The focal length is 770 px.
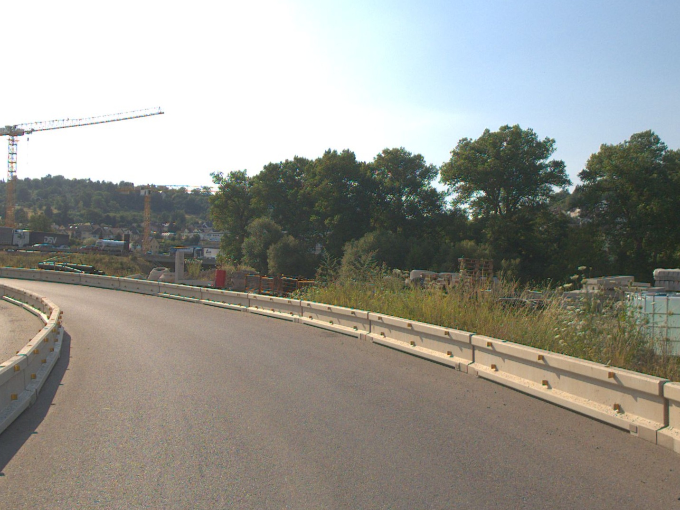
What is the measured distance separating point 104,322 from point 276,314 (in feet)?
13.9

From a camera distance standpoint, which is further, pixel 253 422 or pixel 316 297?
pixel 316 297

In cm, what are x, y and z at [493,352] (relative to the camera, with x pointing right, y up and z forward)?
(195, -119, 983)

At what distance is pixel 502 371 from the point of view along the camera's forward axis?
9.56 metres

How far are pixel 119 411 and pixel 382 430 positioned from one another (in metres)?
2.73

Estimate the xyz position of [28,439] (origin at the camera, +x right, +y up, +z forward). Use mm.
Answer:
(-2670, -1512, 6474)

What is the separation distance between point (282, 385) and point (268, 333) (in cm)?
614

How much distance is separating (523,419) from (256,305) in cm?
1430

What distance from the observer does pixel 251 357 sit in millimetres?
11877

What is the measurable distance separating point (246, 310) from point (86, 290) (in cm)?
1245

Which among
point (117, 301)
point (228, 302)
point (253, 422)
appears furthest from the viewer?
point (117, 301)

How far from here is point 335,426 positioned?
7.08 metres

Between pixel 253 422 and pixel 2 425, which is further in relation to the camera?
pixel 253 422

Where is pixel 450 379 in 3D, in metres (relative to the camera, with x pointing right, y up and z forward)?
(1.40, -1.50, 9.77)

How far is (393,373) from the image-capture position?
33.6ft

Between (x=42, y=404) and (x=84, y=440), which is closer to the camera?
(x=84, y=440)

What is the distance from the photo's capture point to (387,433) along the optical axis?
6.81m

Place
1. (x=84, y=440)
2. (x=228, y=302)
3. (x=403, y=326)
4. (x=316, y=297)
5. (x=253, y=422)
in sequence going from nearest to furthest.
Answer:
(x=84, y=440) < (x=253, y=422) < (x=403, y=326) < (x=316, y=297) < (x=228, y=302)

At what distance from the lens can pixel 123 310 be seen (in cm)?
2224

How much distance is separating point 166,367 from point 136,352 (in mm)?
1960

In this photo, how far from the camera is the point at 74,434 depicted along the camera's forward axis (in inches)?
265

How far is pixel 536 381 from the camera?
28.8 feet

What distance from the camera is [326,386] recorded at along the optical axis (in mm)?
9362
